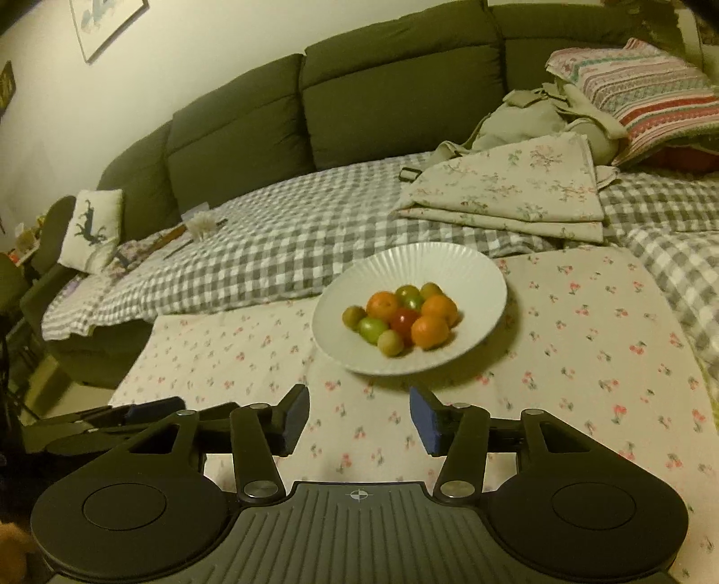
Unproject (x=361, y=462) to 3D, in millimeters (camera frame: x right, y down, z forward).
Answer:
(0, 128, 264)

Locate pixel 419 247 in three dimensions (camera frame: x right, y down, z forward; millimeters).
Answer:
(74, -81, 423)

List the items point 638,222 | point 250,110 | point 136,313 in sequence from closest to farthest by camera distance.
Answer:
point 638,222 < point 136,313 < point 250,110

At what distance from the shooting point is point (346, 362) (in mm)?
312

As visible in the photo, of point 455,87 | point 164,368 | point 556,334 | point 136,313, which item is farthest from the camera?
point 455,87

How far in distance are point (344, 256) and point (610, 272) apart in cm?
34.8

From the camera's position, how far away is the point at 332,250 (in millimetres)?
478

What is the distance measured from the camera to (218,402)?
37.6 centimetres

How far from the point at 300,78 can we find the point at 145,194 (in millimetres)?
738

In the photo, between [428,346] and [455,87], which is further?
[455,87]

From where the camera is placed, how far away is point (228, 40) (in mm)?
873

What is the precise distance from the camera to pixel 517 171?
466 millimetres

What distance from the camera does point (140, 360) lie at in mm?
514

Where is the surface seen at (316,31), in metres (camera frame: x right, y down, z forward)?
(-0.153, -0.942, 0.834)

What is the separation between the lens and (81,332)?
0.73m

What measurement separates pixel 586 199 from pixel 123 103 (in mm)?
1767

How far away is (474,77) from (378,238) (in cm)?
57.6

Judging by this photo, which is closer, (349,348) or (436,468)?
(436,468)

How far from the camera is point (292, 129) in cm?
87.8

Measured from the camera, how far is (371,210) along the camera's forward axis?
20.44 inches

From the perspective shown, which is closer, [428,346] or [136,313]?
[428,346]

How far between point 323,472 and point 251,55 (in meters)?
1.29

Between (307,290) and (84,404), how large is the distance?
1.34m
